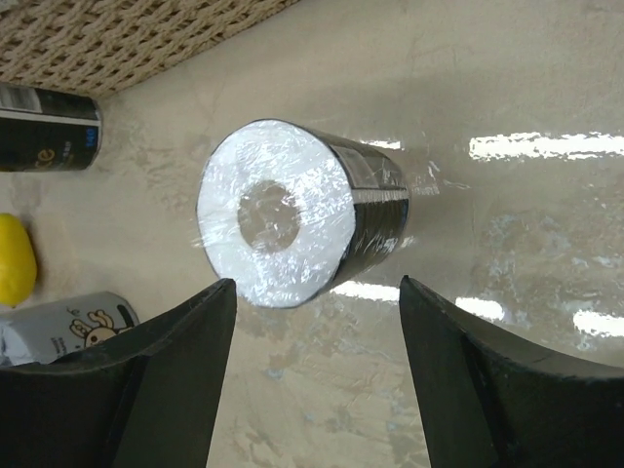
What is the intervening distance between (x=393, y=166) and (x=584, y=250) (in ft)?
0.41

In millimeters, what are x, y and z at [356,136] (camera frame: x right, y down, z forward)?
(27, -76, 282)

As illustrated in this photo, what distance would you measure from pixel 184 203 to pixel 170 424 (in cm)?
31.4

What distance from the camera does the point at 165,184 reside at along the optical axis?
0.38 m

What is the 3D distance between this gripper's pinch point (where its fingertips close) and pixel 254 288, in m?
0.07

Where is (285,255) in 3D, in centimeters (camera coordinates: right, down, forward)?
(-1.8, 0.8, 20.0)

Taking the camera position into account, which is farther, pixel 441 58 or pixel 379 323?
pixel 379 323

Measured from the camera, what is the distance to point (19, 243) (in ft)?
1.61

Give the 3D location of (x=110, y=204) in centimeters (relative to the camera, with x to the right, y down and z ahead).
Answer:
(-23.5, -4.0, 42.7)

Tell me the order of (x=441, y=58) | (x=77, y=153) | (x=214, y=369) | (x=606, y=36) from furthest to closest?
1. (x=77, y=153)
2. (x=441, y=58)
3. (x=606, y=36)
4. (x=214, y=369)

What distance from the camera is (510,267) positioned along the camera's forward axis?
0.24 m

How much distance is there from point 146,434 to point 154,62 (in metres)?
0.35

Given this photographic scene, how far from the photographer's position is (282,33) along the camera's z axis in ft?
0.98

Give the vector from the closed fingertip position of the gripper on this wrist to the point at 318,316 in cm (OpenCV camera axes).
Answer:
(0.0, 4.5, 16.8)

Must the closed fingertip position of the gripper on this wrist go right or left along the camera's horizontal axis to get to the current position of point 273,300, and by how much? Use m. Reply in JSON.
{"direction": "left", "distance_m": 0.023}

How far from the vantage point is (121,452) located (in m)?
0.07

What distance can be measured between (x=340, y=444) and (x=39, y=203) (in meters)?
0.48

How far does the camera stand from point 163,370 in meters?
0.08

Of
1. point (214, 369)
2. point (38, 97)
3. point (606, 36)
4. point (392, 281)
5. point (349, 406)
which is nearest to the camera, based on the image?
point (214, 369)

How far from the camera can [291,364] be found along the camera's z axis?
13.24 inches

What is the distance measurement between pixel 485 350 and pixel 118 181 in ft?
1.41

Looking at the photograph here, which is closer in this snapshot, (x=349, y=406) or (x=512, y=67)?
(x=512, y=67)

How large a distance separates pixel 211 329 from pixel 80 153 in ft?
1.28

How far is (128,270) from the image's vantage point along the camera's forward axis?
42.7cm

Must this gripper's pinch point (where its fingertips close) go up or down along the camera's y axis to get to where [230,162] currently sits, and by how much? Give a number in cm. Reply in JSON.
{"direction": "up", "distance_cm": 6.0}

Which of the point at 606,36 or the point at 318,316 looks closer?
the point at 606,36

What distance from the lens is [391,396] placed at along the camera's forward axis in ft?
0.97
